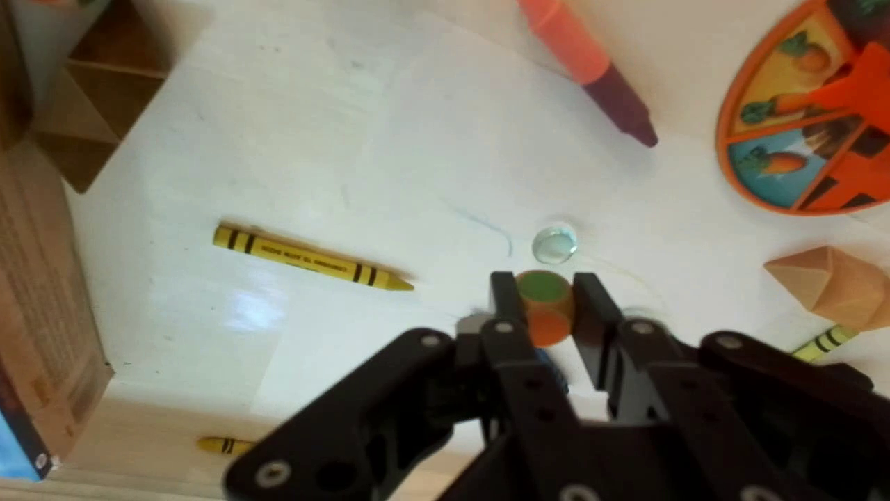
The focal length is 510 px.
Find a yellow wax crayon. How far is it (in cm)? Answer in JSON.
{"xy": [309, 258], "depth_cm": 21.5}
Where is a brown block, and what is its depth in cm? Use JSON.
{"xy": [104, 97], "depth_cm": 14.7}
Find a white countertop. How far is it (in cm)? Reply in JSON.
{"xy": [305, 154], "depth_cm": 18.2}
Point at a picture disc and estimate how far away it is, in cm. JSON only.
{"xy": [772, 133], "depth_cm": 17.1}
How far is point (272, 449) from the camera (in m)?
0.09
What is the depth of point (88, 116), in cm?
14.9
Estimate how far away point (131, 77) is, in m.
0.15
